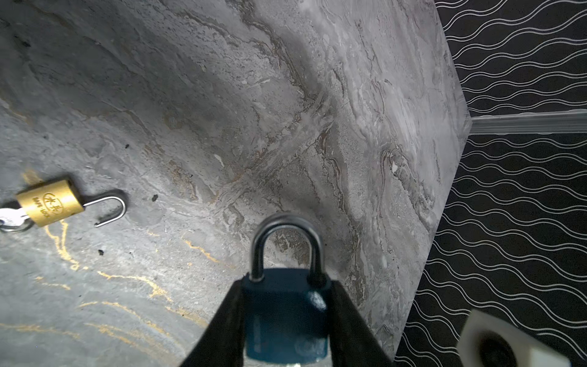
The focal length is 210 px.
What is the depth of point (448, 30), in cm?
47.2
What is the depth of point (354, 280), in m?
0.362
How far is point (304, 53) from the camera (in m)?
0.248
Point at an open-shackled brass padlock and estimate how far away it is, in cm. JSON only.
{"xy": [49, 203], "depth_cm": 13.7}
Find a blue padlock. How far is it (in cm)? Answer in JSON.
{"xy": [286, 294], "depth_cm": 7.8}
